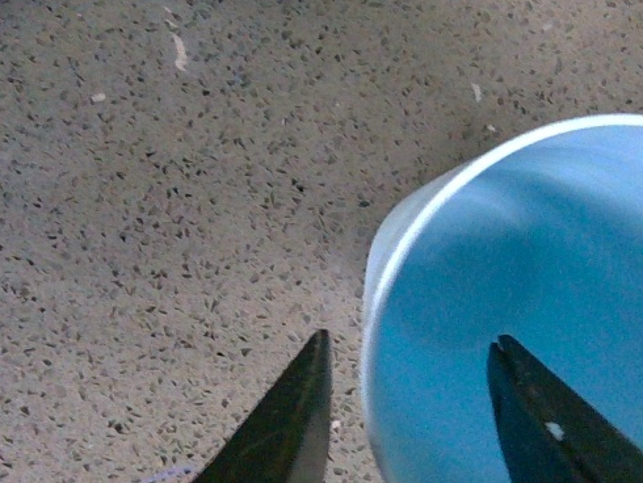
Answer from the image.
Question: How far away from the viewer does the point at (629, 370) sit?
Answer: 11 cm

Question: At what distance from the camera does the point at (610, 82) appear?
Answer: 17 cm

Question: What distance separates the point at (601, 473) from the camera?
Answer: 6 cm

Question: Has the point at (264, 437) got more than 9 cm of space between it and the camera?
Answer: No

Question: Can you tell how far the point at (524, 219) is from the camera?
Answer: 15 cm

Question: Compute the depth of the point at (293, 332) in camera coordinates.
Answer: 16 cm

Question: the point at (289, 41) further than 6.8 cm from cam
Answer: Yes

